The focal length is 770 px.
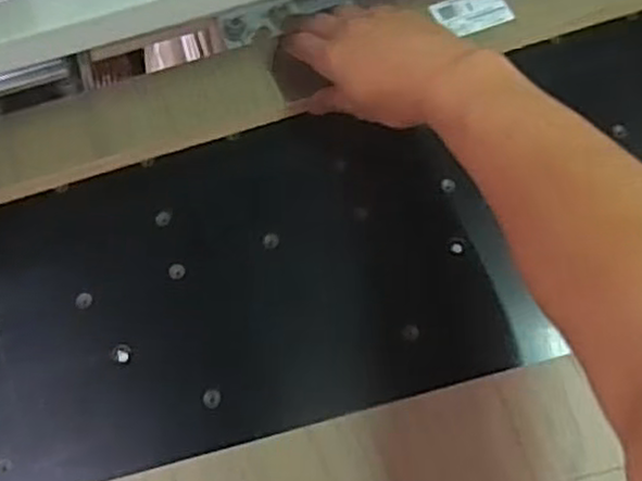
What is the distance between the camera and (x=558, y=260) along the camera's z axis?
1.252ft

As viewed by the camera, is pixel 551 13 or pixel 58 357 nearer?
pixel 58 357

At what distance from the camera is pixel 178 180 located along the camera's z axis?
0.586m

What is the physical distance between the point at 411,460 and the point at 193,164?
267mm

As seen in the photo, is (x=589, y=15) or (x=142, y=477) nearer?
(x=142, y=477)

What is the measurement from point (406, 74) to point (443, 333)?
0.587 feet

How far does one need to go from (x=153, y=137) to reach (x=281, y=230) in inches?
4.89

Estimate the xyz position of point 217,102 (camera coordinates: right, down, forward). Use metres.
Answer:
(-0.082, -0.110, 0.598)

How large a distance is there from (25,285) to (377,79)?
29.5 centimetres

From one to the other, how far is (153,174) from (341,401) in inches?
8.73

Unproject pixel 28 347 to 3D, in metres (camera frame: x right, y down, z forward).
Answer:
(-0.206, 0.075, 0.533)

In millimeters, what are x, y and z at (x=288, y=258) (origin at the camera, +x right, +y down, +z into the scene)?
(-24, 13, 560)

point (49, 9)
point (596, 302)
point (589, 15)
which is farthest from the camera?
point (589, 15)

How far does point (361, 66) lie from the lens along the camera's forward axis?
20.68 inches

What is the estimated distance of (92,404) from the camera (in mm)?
527

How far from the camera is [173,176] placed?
58.7cm

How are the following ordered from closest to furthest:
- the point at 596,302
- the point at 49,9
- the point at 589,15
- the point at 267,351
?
1. the point at 596,302
2. the point at 49,9
3. the point at 267,351
4. the point at 589,15

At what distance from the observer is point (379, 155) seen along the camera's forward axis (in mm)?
587

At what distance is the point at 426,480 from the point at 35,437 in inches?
10.06

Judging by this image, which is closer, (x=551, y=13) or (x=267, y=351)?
(x=267, y=351)

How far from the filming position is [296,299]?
55.0cm

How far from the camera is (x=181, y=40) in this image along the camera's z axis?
1299mm

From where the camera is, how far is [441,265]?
56.1 cm
